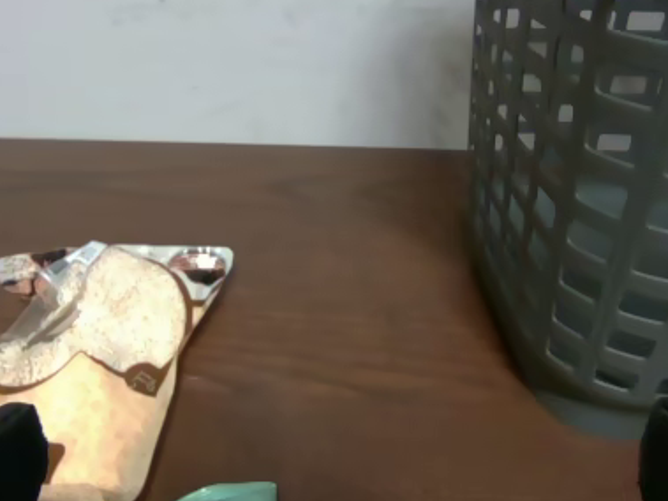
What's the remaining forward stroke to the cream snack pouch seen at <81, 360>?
18 cm

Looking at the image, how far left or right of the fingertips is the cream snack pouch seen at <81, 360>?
13 cm to the left

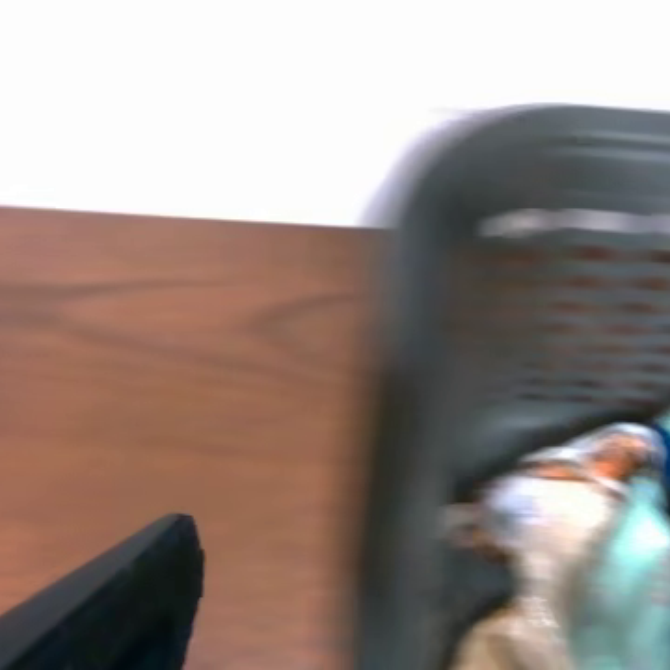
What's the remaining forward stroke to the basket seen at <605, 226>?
19 cm

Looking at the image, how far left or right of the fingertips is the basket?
8 cm to the right

